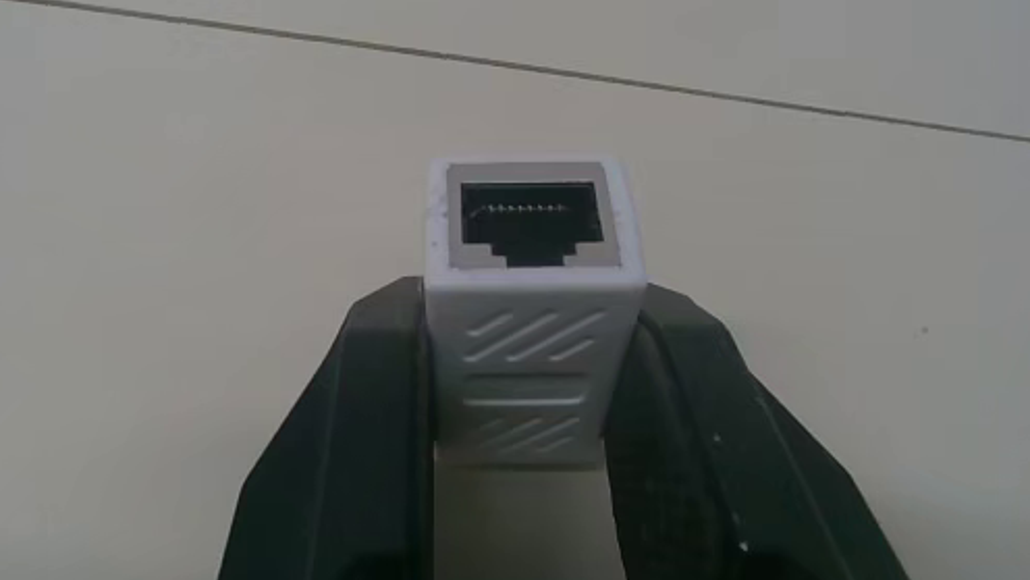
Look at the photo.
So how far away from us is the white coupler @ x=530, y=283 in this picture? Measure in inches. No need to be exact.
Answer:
3 inches
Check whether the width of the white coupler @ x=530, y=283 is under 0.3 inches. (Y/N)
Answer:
N
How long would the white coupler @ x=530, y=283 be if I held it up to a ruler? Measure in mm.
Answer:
34 millimetres
